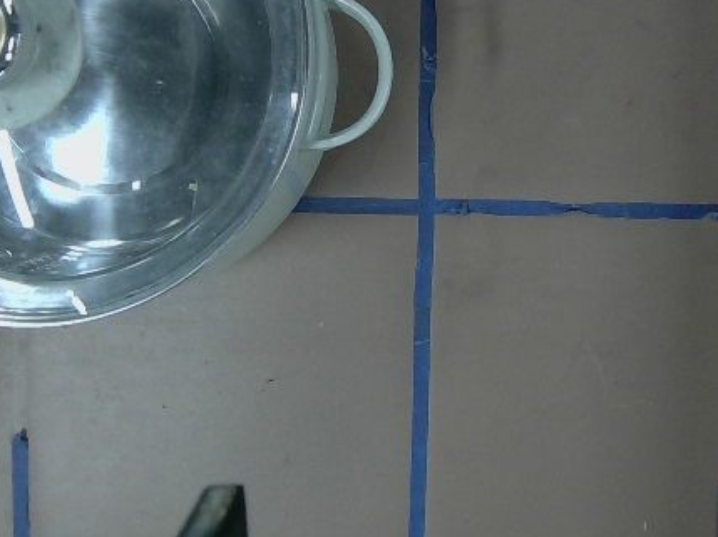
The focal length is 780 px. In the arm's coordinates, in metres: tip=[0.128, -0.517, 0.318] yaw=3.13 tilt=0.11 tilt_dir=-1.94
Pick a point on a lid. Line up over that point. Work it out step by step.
Lid: pixel (94, 4)
Where the gripper would land: (422, 308)
Offset right in the image: about -0.169 m
Offset up in the image: about 0.172 m
Image right, in the arm's axes = (cos(yaw), sin(yaw)) = (cos(3.13), sin(3.13)) = (-1.000, 0.012)
Image up, in the arm's axes = (-sin(yaw), cos(yaw)) = (-0.012, -1.000)
Move = offset right * image right + offset up * image up = -0.169 * (-1.000, 0.012) + 0.172 * (-0.012, -1.000) = (0.167, -0.174) m
Goal = tip + move = (0.128, -0.517) + (0.167, -0.174) = (0.295, -0.691) m
Distance to move = sqrt(0.167^2 + (-0.174)^2) = 0.241 m
Already lined up (within 0.02 m)? 0.241 >= 0.02, so no
